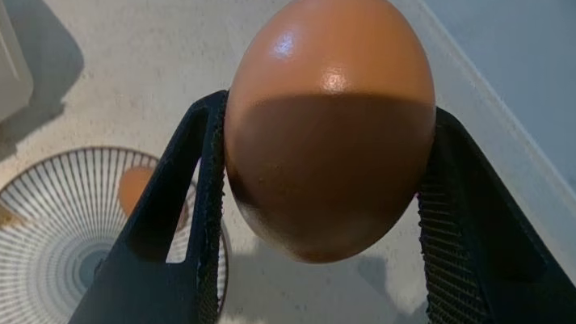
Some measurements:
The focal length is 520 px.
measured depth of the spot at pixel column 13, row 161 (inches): 15
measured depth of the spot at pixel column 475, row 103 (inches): 20
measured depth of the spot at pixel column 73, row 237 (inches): 15
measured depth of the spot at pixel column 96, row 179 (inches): 15
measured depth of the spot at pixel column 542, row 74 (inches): 19
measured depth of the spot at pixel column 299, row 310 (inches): 16
